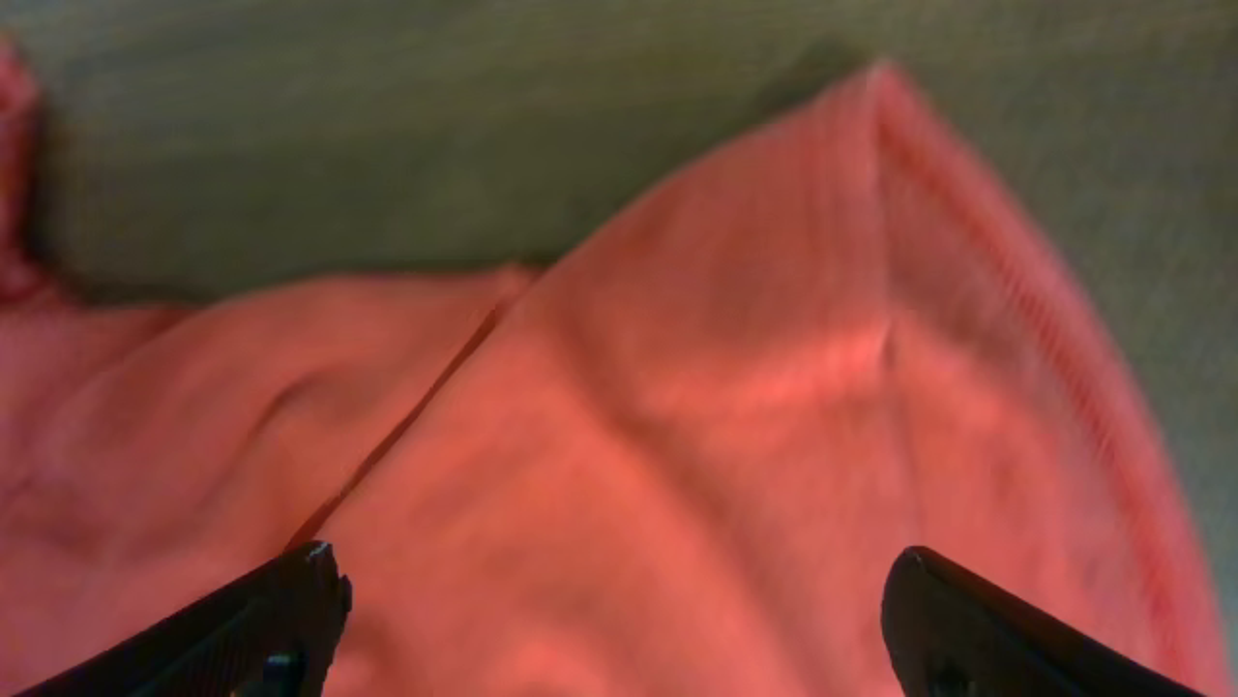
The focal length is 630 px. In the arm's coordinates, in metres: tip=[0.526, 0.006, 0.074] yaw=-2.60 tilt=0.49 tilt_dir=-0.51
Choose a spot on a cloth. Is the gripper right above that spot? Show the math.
Cloth: at (621, 454)
Spot straight below the gripper: (687, 474)
Offset right in the image ≈ -0.019 m
Offset up in the image ≈ 0.004 m
Image right, in the arm's axes = (cos(yaw), sin(yaw)) = (cos(-2.60), sin(-2.60)) = (-0.857, -0.516)
Image up, in the arm's axes = (-sin(yaw), cos(yaw)) = (0.516, -0.857)
Move = offset right × image right + offset up × image up = -0.019 × (-0.857, -0.516) + 0.004 × (0.516, -0.857) = (0.018, 0.006) m
New position = tip + move = (0.526, 0.006) + (0.018, 0.006) = (0.544, 0.012) m
Length of the move = √(0.018² + 0.006²) = 0.019 m
Lined up (within 0.02 m)? 0.019 < 0.02, so yes
